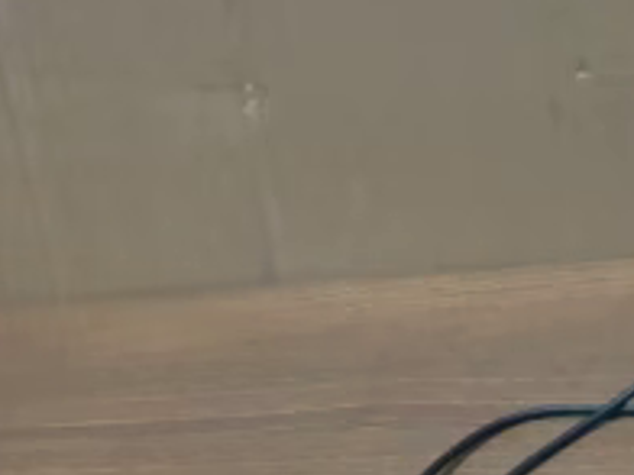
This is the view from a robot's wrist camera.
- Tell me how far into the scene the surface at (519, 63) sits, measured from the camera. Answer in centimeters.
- It's 56.7 cm away.
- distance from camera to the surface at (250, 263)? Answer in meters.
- I'd estimate 0.638 m.
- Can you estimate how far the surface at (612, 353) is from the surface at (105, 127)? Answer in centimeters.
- Around 31.9 cm, point to point.
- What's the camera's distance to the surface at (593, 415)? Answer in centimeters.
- About 44.7 cm from the camera.
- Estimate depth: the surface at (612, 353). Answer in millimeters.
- Maybe 498 mm.
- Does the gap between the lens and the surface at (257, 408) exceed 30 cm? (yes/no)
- yes
